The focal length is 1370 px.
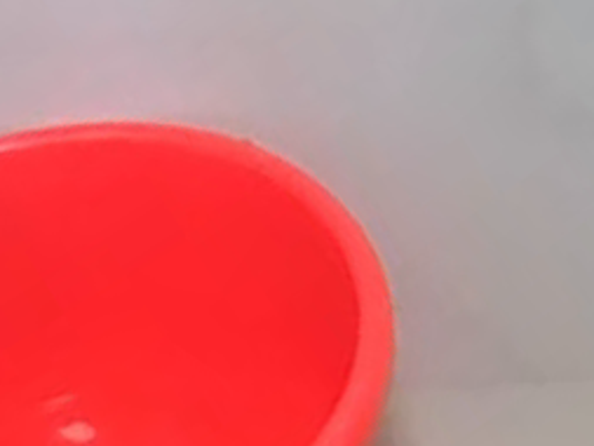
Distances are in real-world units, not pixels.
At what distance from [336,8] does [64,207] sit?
0.840 ft

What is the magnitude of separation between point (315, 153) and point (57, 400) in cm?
28.4

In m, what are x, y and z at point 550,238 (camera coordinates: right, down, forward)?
(0.211, 0.013, 1.137)

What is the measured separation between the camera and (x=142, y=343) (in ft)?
3.48

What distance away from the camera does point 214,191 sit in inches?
40.54

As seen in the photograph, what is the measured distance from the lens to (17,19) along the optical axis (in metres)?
1.04

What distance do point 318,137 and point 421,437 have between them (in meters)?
0.28

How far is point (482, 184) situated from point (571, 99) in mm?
98

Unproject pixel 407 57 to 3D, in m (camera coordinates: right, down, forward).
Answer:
(0.086, -0.128, 1.072)

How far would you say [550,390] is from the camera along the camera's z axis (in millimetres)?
1177

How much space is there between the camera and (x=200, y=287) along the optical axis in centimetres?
104.5

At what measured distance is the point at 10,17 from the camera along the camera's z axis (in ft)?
3.41

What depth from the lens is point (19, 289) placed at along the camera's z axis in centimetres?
106.3

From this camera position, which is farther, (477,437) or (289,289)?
(477,437)

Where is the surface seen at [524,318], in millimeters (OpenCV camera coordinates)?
(194, 81, 1161)

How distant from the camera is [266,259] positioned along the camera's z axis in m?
1.03

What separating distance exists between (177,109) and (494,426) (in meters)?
0.39

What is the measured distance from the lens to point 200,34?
3.490 ft

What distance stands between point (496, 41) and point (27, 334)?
16.83 inches
